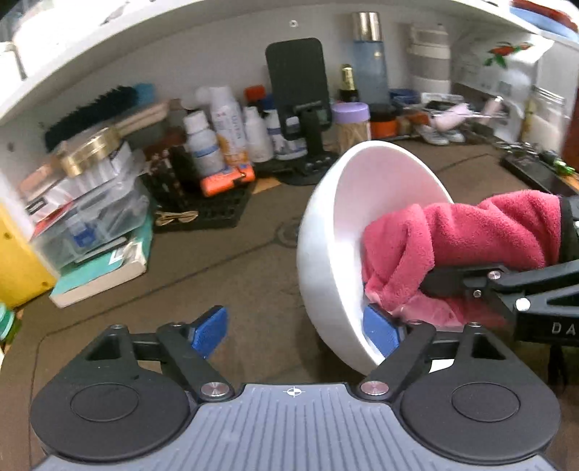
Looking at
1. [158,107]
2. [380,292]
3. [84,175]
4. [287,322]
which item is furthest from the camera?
[158,107]

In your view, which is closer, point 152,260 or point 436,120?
point 152,260

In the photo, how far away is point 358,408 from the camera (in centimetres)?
5.2

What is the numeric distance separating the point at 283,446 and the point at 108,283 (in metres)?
0.275

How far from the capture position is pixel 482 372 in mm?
57

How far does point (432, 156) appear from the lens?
32.1 centimetres

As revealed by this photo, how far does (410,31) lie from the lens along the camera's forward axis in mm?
338

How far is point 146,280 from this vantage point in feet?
0.786

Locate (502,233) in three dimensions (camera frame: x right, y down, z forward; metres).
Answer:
(0.100, -0.007, 0.104)

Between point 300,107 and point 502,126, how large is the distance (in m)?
0.360

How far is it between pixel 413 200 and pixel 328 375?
124mm

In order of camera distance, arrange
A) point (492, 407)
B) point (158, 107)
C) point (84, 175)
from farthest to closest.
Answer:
point (158, 107) > point (84, 175) > point (492, 407)

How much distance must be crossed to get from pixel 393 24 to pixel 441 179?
0.329 meters

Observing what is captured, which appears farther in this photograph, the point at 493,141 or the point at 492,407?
the point at 493,141

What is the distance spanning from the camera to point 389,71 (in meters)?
0.401

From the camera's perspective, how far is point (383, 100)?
1.271 ft

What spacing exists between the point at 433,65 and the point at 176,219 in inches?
19.11

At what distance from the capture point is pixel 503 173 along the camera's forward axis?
279mm

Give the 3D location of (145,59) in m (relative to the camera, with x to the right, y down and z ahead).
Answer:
(-0.219, -0.272, 0.276)

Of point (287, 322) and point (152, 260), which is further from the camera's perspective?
point (152, 260)

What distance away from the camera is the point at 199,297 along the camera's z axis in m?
0.217

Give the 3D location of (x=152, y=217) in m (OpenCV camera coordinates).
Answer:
(-0.174, -0.037, 0.294)

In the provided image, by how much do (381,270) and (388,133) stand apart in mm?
305
